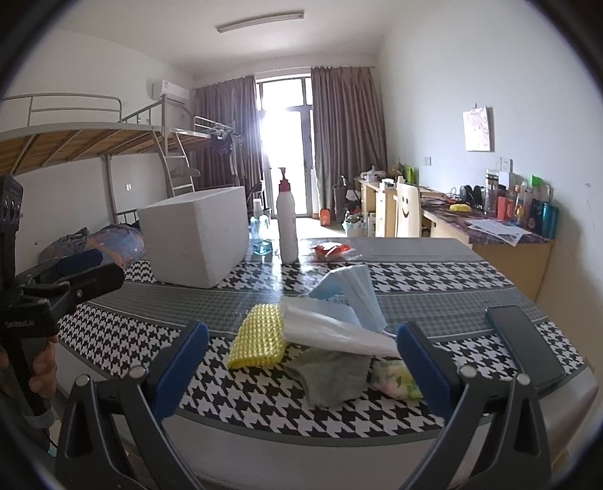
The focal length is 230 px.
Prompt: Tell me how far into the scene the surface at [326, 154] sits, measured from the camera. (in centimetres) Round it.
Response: 348 centimetres

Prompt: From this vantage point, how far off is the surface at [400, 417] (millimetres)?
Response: 151 millimetres

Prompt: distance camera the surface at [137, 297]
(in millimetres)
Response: 360 millimetres

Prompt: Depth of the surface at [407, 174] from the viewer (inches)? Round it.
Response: 93 inches

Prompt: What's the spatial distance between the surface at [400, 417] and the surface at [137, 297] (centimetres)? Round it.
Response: 46 centimetres

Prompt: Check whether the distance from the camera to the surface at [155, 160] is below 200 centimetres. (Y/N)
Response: N

